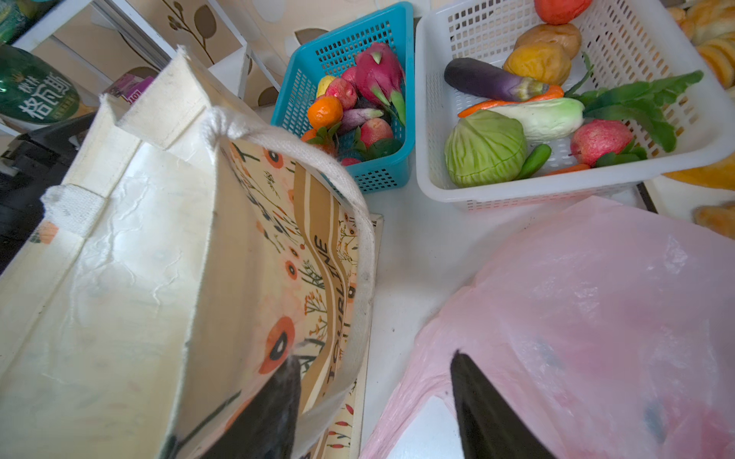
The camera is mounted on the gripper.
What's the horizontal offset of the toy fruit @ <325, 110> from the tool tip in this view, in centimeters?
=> Left by 8.0 centimeters
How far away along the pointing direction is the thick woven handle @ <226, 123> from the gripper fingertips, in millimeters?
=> 77 millimeters
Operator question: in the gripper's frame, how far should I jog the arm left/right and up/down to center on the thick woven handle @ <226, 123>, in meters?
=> Left by 0.075 meters / up by 0.071 meters
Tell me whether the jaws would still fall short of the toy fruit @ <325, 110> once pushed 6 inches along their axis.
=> Yep
